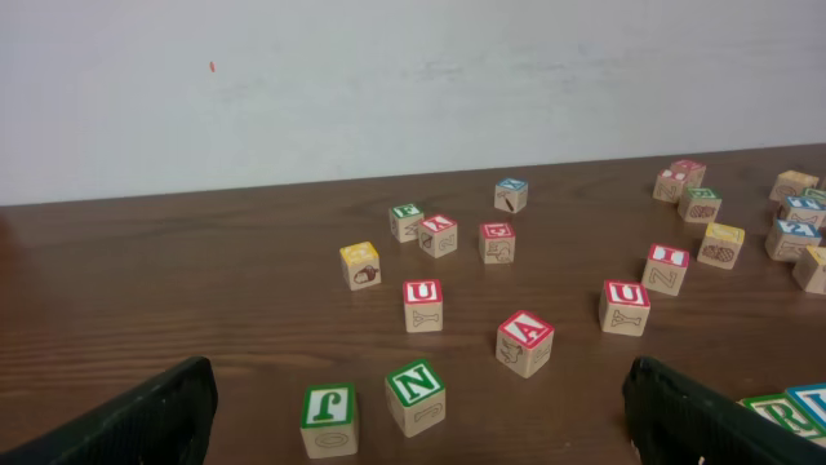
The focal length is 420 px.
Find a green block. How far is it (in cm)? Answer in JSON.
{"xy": [414, 381], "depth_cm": 26.2}
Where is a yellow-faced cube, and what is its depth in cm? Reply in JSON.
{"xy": [359, 256], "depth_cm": 38.6}
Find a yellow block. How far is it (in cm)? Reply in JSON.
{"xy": [727, 233], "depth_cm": 39.3}
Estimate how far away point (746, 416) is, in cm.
6.4
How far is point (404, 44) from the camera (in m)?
0.536
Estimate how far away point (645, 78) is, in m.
0.585
